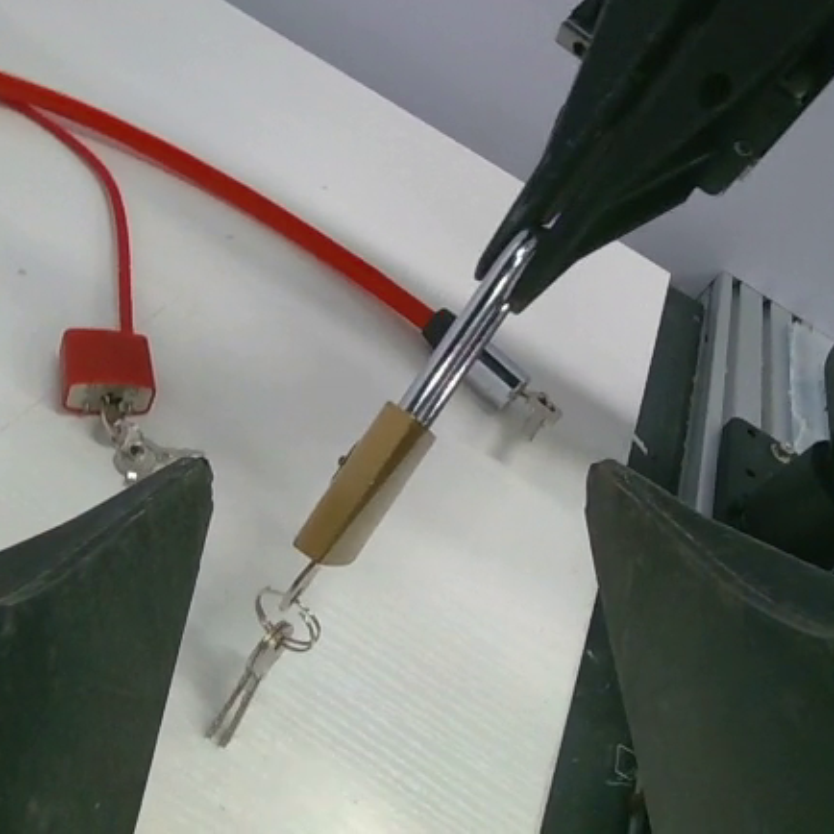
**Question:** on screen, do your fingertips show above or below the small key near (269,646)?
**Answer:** above

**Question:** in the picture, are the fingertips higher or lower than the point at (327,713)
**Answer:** higher

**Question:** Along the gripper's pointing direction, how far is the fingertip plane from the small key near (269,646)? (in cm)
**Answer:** 1

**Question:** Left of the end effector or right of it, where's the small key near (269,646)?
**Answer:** left

